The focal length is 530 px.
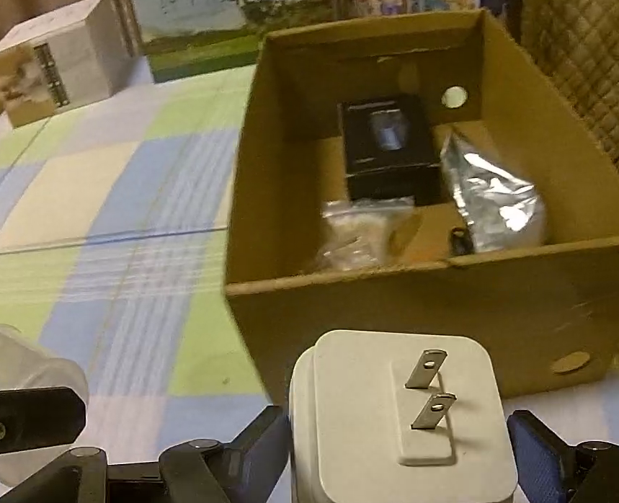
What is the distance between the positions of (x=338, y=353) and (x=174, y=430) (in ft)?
0.81

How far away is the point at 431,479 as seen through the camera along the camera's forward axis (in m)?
0.11

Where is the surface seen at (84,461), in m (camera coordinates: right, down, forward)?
(-0.041, 0.036, 0.085)

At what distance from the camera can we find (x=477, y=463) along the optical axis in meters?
0.12

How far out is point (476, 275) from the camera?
23.6cm

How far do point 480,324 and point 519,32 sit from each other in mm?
607

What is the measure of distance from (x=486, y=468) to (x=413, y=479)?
0.02m

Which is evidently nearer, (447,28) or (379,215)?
(379,215)

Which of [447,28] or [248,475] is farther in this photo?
[447,28]

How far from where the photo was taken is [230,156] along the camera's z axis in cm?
57.2

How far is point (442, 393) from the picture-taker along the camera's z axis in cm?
12.0

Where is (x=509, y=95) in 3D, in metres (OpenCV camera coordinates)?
(0.168, -0.138, 0.433)

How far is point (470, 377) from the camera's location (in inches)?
5.28

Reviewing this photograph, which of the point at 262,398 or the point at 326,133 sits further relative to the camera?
the point at 326,133

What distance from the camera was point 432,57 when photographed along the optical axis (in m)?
0.49

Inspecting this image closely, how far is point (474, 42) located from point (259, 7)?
0.33 metres

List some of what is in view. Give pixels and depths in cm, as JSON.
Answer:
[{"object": "cardboard box", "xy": [437, 312], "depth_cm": 25.2}, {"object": "white plug adapter", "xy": [401, 434], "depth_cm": 11.8}]

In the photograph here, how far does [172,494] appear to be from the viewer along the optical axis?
0.258 feet
